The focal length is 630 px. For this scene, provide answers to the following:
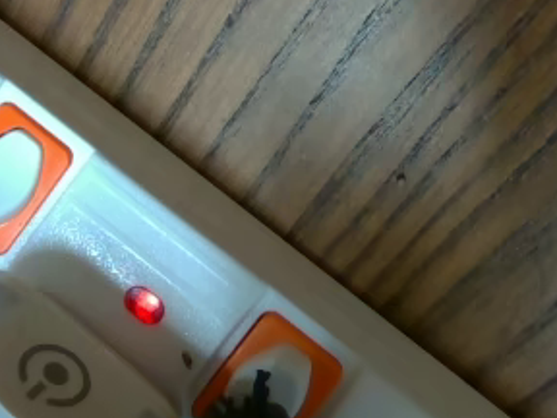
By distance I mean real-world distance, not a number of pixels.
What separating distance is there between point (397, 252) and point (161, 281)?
0.04 metres

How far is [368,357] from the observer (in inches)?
3.91

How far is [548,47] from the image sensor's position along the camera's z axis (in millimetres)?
93

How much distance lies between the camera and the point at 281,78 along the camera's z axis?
0.343 ft

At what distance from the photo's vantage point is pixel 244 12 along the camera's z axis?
0.10 metres

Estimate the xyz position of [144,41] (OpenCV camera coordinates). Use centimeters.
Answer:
(-2.4, -2.9, 10.9)

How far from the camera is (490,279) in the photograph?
105 millimetres

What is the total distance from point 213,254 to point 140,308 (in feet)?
0.05

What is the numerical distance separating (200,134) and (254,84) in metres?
0.01

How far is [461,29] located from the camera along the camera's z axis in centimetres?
9.5

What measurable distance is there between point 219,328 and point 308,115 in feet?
0.12

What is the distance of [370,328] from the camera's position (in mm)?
105

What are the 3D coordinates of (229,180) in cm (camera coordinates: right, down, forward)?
(-0.9, -0.5, 11.3)

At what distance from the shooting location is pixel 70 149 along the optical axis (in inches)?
3.87

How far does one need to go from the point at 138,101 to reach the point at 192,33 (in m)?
0.02

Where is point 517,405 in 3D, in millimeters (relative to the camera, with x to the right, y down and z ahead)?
(41, 34, 111)

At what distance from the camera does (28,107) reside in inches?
3.90
